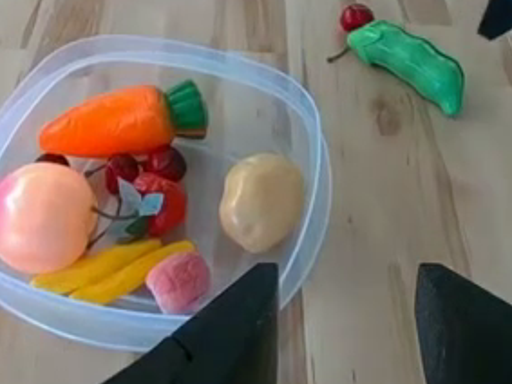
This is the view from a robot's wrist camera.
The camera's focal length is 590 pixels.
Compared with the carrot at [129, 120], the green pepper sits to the right in the photo.
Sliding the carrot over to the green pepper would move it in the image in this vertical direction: up.
